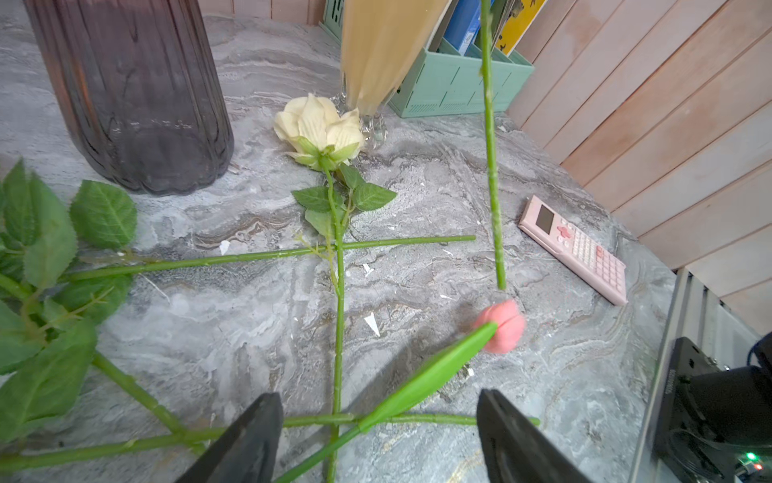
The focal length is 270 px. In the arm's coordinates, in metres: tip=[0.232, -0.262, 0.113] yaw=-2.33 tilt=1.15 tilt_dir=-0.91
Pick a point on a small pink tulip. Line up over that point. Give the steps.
Small pink tulip: pixel (503, 326)
Spot straight below the gripper: (326, 430)
Offset right in the picture ≈ 0.129 m
Offset up in the picture ≈ 0.067 m
Picture right, in the arm's axes = (cos(yaw), sin(yaw)) = (cos(-2.33), sin(-2.33)) = (-0.688, -0.725)
Picture up, in the arm's axes = (-sin(yaw), cos(yaw)) = (0.725, -0.688)
Move = offset right × picture right + offset up × picture up = 0.129 × (-0.688, -0.725) + 0.067 × (0.725, -0.688) = (-0.040, -0.140) m
Goal = tip + move = (0.232, -0.262) + (-0.040, -0.140) = (0.192, -0.402) m
Distance to move = √((-0.040)² + (-0.140)²) = 0.146 m
Already lined up (within 0.02 m)? 0.146 ≥ 0.02, so no
